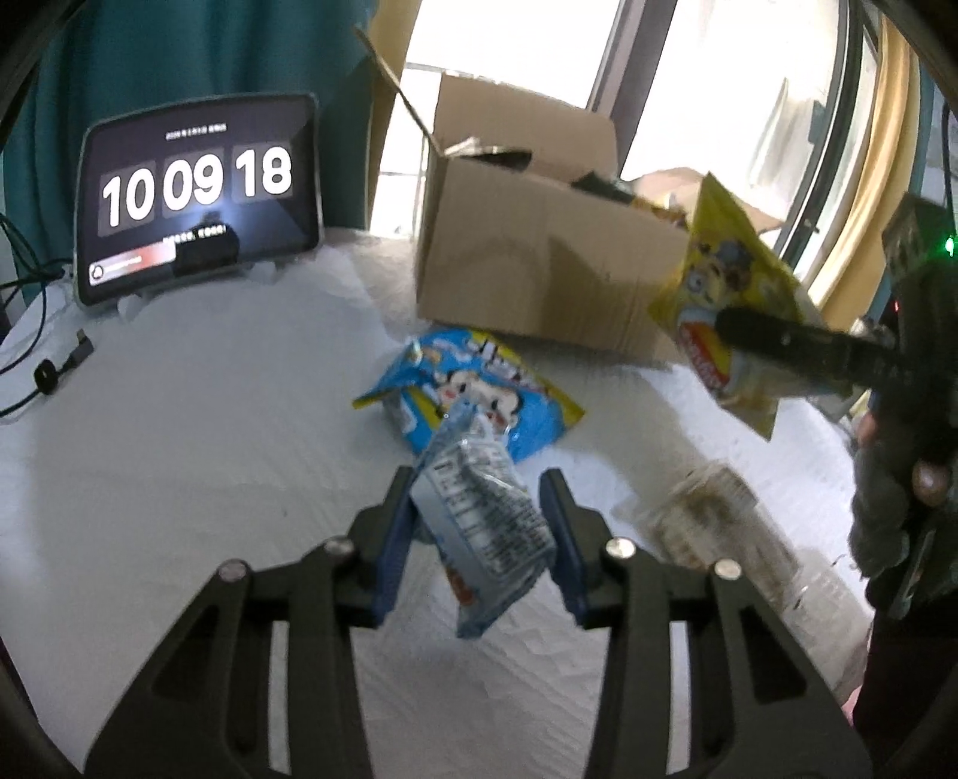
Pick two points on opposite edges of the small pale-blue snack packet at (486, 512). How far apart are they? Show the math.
True size ≈ 2.8 cm
Opposite edges: (429, 532), (531, 498)
Size in the image = √((531 - 429)² + (532 - 498)²) = 108 px
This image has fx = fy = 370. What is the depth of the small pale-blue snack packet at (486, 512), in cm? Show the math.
Depth = focal length × true size / size in the image = 370 × 2.8 / 108 = 9.6 cm
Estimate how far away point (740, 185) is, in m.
1.232
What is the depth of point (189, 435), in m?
0.157
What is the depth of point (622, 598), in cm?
6.2
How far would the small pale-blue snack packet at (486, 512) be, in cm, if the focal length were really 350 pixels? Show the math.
Depth = focal length × true size / size in the image = 350 × 2.8 / 108 = 9.1 cm
